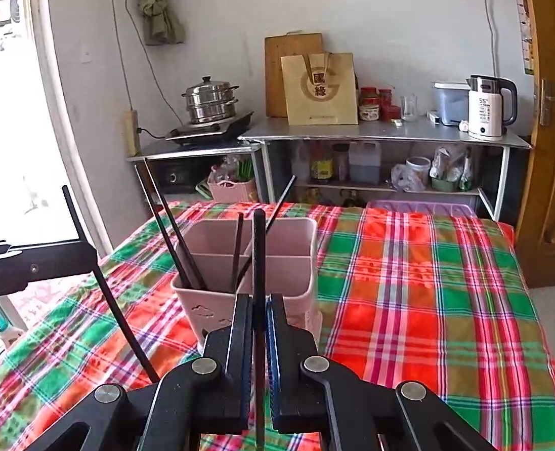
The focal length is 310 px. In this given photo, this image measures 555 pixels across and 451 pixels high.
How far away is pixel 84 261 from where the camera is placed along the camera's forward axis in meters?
0.15

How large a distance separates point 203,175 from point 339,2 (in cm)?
114.5

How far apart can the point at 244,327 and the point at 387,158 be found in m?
1.55

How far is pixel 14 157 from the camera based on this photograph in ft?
8.78

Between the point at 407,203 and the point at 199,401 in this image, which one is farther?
the point at 407,203

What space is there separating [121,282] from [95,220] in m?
1.10

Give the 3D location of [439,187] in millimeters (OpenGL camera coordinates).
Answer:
(795, 183, -1367)

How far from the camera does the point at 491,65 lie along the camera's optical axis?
112.0cm

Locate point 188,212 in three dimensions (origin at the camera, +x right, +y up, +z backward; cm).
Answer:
(-20.9, 3.1, -71.7)

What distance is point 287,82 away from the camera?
4.119 feet

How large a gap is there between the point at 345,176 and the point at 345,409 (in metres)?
1.56

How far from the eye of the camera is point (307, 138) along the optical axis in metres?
1.17

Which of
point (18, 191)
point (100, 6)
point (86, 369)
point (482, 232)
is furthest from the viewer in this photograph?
point (18, 191)

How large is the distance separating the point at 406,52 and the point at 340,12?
37.7 cm

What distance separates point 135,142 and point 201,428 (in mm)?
1641

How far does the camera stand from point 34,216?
286.6 centimetres

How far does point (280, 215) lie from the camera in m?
0.64

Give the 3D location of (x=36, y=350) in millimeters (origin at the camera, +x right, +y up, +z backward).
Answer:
(-375, -199, -352)

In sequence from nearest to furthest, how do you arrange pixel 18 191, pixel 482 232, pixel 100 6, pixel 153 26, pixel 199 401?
pixel 199 401
pixel 482 232
pixel 100 6
pixel 153 26
pixel 18 191

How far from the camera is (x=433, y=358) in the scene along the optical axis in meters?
0.30

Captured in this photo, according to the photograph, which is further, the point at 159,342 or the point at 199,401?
the point at 159,342

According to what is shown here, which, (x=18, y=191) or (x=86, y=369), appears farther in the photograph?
(x=18, y=191)

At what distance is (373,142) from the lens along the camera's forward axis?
1.41 m
